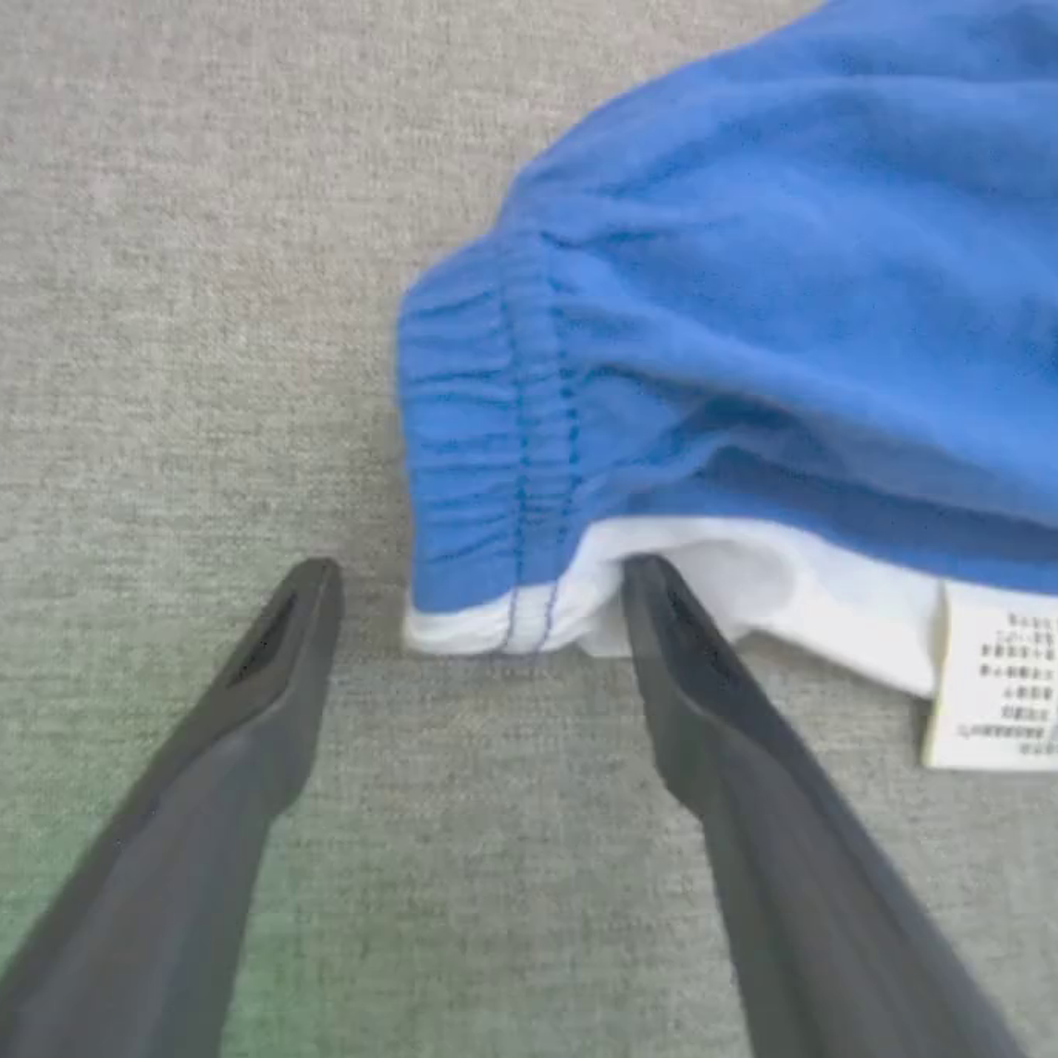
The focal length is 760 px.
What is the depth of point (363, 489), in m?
0.108
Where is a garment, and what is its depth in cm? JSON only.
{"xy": [1037, 372], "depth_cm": 11.1}
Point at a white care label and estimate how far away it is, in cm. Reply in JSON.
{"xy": [1017, 668], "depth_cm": 11.1}
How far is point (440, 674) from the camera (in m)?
0.102
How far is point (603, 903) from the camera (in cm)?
9.7
